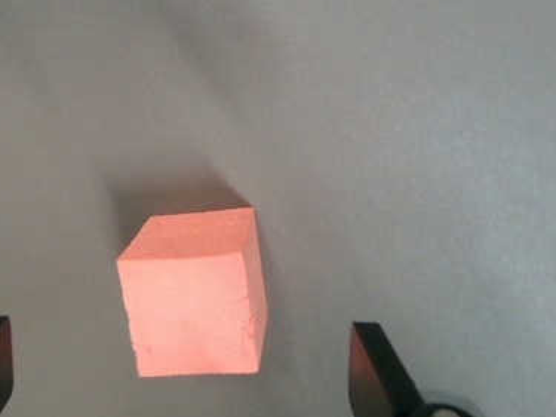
Tell me how much farther the gripper must advance to line up with the orange block. (Unit: meters)
0.096
